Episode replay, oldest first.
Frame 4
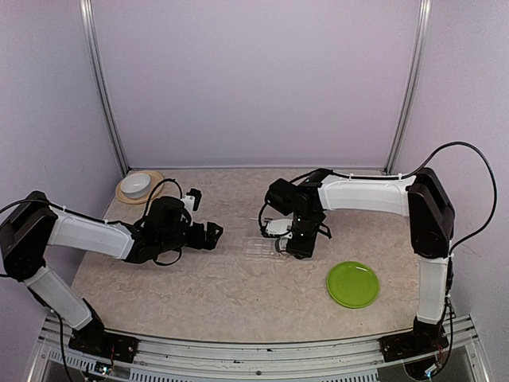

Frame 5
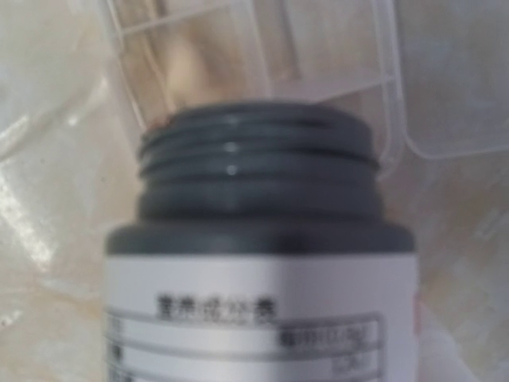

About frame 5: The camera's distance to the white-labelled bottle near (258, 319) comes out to 4.6cm.
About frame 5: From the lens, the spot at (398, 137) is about 12.5cm away.
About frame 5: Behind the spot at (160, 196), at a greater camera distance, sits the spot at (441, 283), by 9.7cm.
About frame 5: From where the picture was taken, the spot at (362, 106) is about 11.8cm away.
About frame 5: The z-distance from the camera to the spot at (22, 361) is 12.6cm.
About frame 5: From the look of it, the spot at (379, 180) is 13.0cm from the camera.
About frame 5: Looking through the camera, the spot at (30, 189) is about 10.3cm away.
